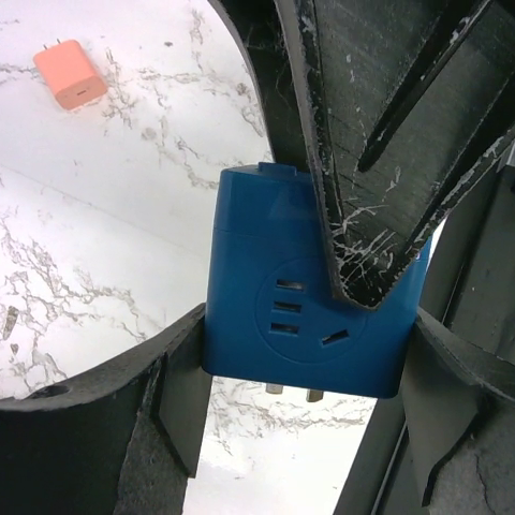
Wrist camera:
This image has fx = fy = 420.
To push the cube located at 284,311 toward the orange plug located at 70,73, should I put my hand on the right or left side of the cube located at 284,311, as seen from the camera? -> Right.
If the orange plug located at 70,73 tows the cube located at 284,311 behind it, which way is the pair heading in the image, left or right? -> Left.
When painting this scene from back to front, would the orange plug located at 70,73 be painted before the cube located at 284,311? -> Yes.
